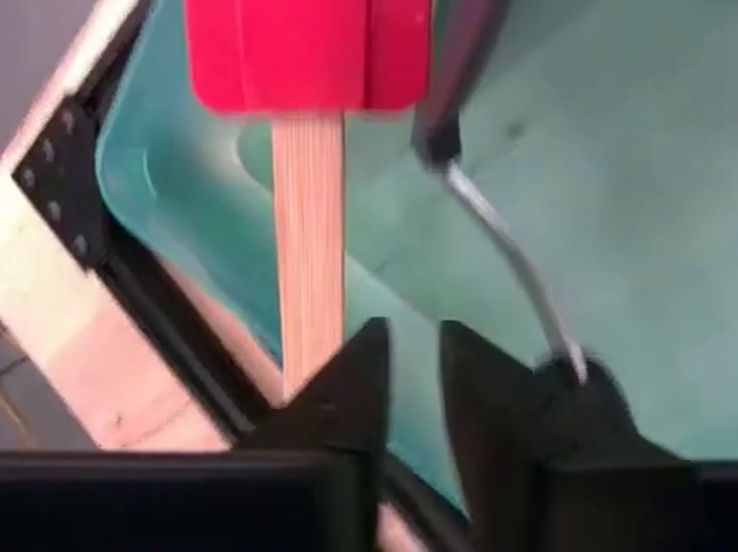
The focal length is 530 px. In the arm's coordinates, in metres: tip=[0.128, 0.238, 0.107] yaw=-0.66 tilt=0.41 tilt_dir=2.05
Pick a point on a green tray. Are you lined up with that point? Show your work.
Green tray: at (691, 207)
Where the gripper would land: (493, 265)
Error right in the picture ≈ 0.064 m
Error up in the picture ≈ 0.025 m
Picture right, in the arm's axes = (cos(yaw), sin(yaw)) = (cos(-0.66), sin(-0.66)) = (0.790, -0.613)
Picture up, in the arm's axes = (-sin(yaw), cos(yaw)) = (0.613, 0.790)
Move = error right · picture right + error up · picture up = 0.064 · (0.790, -0.613) + 0.025 · (0.613, 0.790) = (0.066, -0.019) m
Target = tip + move = (0.128, 0.238) + (0.066, -0.019) = (0.194, 0.219) m
Length of the move = √(0.066² + (-0.019)²) = 0.069 m
Lined up (within 0.02 m)? 0.069 ≥ 0.02, so no
